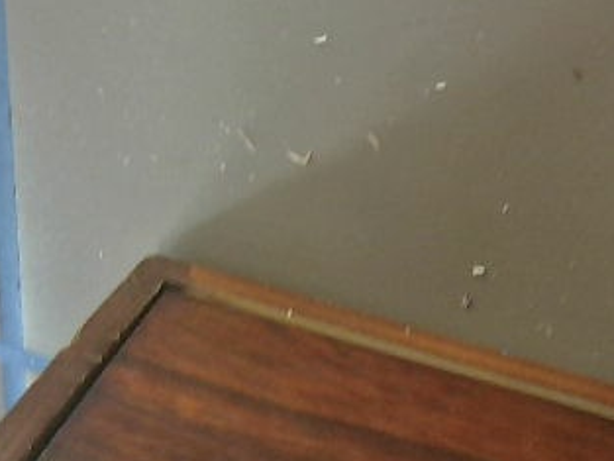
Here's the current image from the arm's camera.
camera proximity the spot at pixel (2, 289) vs the spot at pixel (112, 340): The spot at pixel (112, 340)
true distance the spot at pixel (401, 379) to the spot at pixel (177, 358): 7 cm
distance from the spot at pixel (430, 252) to the spot at pixel (112, 340): 10 cm
